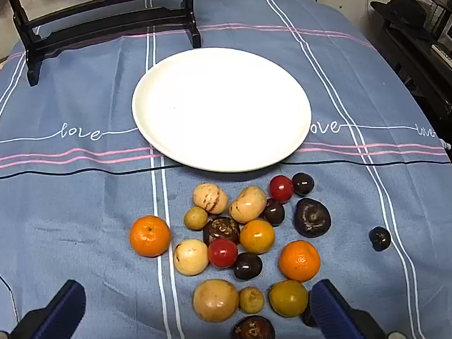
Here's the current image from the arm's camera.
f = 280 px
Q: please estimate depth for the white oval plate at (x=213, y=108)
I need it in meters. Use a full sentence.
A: Seen from the camera, the white oval plate at (x=213, y=108) lies at a depth of 0.395 m.
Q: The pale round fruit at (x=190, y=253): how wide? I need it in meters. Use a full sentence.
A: The breadth of the pale round fruit at (x=190, y=253) is about 0.035 m.
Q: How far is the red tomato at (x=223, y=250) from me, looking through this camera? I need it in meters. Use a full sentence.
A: Measured from the camera, the red tomato at (x=223, y=250) is 0.270 m away.
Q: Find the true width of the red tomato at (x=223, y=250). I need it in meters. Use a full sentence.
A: Measured across, the red tomato at (x=223, y=250) comes to 0.029 m.
